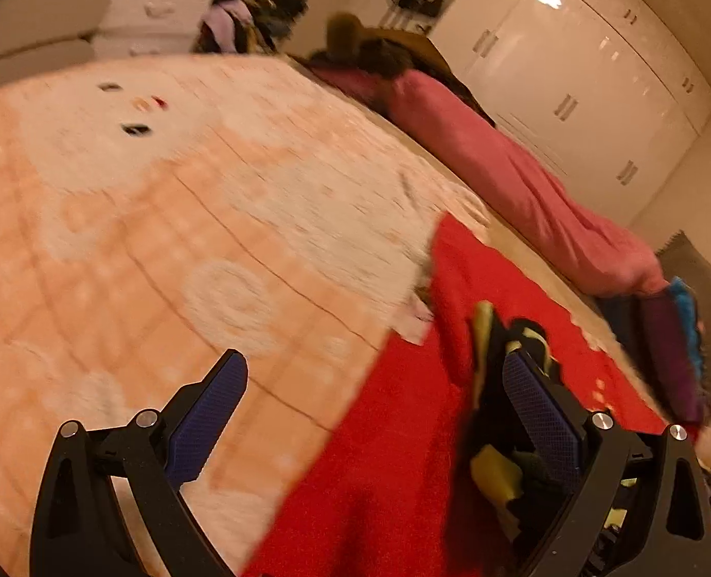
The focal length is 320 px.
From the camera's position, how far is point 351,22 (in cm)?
62.7

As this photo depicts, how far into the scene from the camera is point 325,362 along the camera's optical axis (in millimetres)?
206

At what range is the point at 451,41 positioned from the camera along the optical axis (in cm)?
178.6

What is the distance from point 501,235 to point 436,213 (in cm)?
23.9

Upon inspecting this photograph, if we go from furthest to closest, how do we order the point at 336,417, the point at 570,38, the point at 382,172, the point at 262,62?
the point at 570,38 > the point at 262,62 > the point at 382,172 > the point at 336,417

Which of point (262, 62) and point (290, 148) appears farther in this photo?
point (262, 62)

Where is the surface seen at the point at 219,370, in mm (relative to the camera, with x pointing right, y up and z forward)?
(-45, -28, 96)

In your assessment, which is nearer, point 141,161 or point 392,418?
point 392,418

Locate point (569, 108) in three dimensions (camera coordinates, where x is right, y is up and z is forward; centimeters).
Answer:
(166.0, 138.5, 174.8)

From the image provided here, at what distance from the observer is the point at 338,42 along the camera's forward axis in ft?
2.148

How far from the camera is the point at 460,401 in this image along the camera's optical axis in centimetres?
22.1

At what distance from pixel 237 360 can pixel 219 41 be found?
1521 millimetres

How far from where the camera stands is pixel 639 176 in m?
1.763

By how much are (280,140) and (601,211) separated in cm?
285.3

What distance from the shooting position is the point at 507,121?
6.613ft

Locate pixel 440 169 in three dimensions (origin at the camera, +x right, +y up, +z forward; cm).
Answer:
(19.4, 27.4, 67.6)

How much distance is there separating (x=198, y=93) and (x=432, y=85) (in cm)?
65.4

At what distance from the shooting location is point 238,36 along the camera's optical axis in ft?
3.467

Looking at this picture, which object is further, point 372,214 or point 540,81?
point 540,81

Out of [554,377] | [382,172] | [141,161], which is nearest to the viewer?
[141,161]

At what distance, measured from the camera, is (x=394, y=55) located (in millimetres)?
684

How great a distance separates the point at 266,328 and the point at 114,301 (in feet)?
0.330

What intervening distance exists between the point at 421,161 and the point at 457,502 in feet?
2.077
